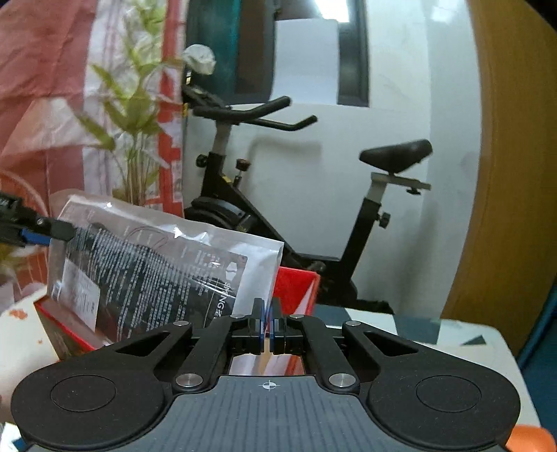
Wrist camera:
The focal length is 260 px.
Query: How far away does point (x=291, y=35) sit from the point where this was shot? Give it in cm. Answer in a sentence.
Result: The distance from the camera to point (x=291, y=35) is 103.0 cm.
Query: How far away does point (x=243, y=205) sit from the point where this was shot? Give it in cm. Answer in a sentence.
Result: The distance from the camera to point (x=243, y=205) is 96.0 cm.
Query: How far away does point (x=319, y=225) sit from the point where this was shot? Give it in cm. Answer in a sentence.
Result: The distance from the camera to point (x=319, y=225) is 115.9 cm.
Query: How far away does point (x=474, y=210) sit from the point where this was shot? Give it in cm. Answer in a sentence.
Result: The distance from the camera to point (x=474, y=210) is 44.6 cm.
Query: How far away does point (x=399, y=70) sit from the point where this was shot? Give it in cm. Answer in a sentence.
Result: The distance from the camera to point (x=399, y=70) is 80.7 cm.
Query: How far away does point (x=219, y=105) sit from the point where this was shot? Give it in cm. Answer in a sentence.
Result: The distance from the camera to point (x=219, y=105) is 91.7 cm.
